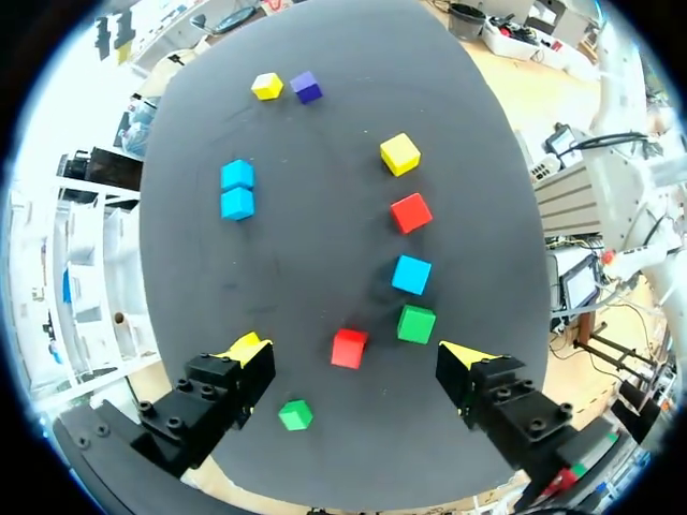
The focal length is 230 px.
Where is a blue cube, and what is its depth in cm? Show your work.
Pixel: (411, 274)
Edge pixels: (405, 291), (416, 258)
Size in pixels = √((416 − 405)² + (291 − 258)²) = 35 px
Physical size ≈ 3.2 cm
Depth = focal length × physical size ÷ size in pixels = 230 × 3.2 ÷ 35 = 21.0 cm
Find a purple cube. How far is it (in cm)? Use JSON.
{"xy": [304, 85], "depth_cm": 21.7}
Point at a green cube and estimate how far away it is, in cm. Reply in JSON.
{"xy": [415, 322], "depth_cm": 20.5}
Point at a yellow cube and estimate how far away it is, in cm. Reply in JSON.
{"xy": [268, 85], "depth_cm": 22.5}
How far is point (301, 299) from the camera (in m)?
0.254
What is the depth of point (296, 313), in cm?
25.5
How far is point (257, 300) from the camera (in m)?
0.263
